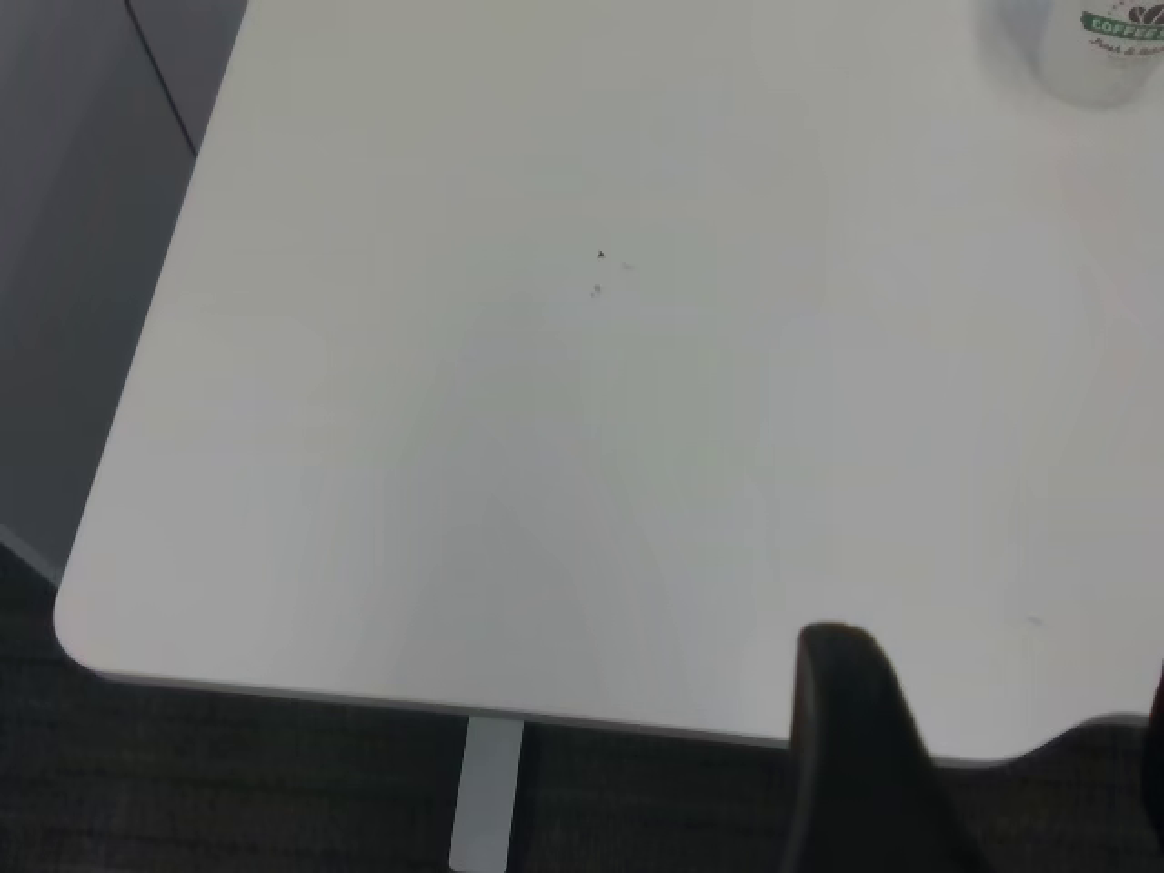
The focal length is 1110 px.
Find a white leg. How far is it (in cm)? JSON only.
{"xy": [479, 822], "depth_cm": 120.3}
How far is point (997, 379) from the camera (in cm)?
53.2
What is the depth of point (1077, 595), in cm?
48.5
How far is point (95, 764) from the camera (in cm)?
127.0
